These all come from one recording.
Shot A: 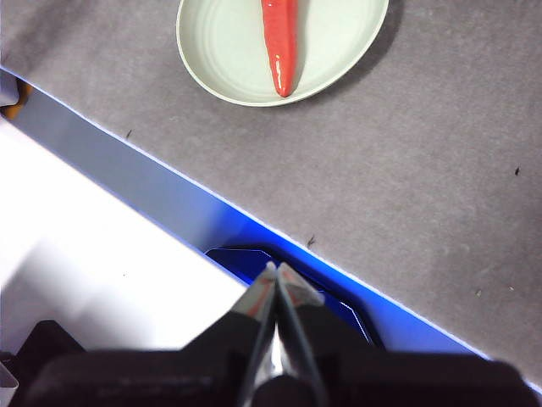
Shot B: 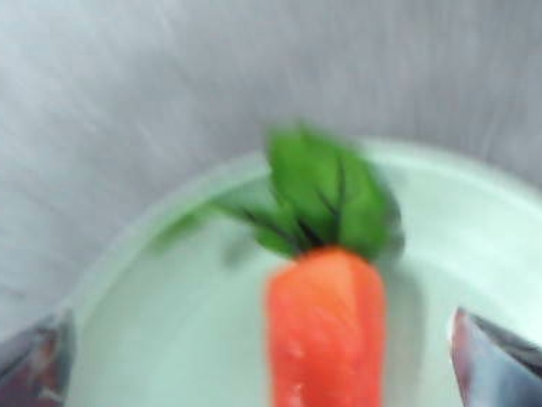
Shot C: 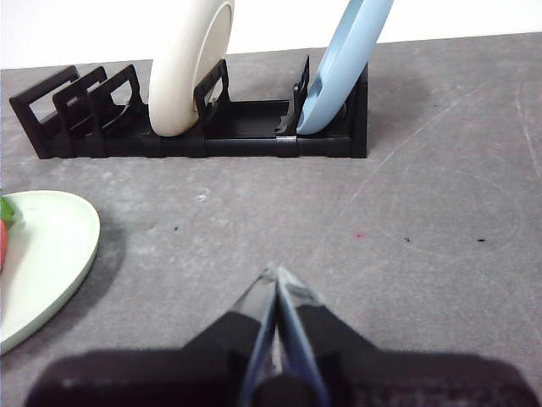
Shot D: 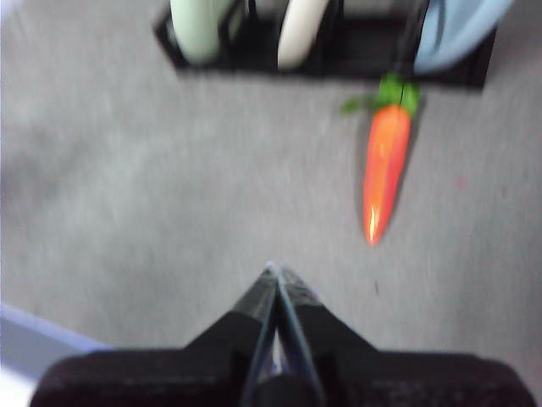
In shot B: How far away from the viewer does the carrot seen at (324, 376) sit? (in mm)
About 183 millimetres from the camera.
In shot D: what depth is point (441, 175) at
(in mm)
374 millimetres, roughly.
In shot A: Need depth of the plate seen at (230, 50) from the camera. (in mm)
Close to 376 millimetres.
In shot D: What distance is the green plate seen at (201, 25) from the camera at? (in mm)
430 millimetres, roughly.
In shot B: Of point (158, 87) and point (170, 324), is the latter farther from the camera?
No.
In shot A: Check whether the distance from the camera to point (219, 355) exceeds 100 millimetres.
No.
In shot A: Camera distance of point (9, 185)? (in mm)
Close to 431 millimetres.
